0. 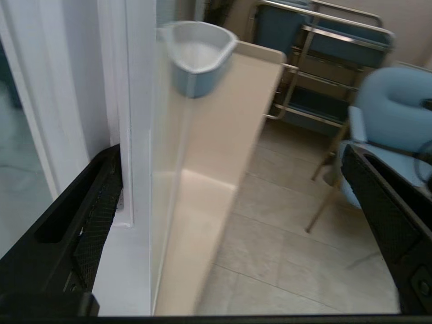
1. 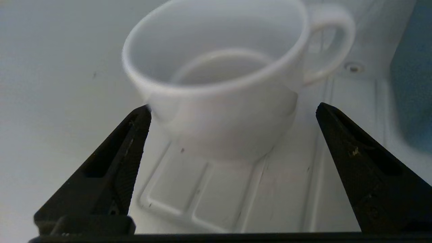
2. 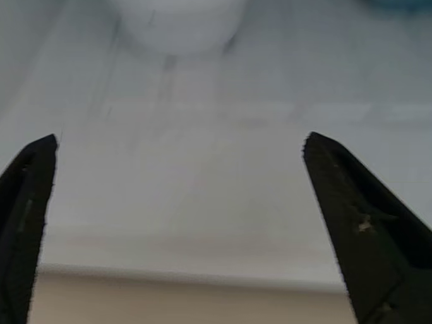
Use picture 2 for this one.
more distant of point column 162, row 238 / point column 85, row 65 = point column 85, row 65
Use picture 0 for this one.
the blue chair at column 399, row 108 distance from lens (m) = 1.28
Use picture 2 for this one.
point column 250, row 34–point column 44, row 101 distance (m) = 0.12
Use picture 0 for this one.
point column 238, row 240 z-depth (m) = 1.44
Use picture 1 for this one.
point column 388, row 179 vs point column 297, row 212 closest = point column 388, row 179
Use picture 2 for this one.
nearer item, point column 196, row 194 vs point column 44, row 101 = point column 196, row 194
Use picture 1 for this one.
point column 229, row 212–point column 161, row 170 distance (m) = 0.06
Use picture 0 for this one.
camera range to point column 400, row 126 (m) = 1.30
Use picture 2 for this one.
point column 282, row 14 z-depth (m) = 0.24
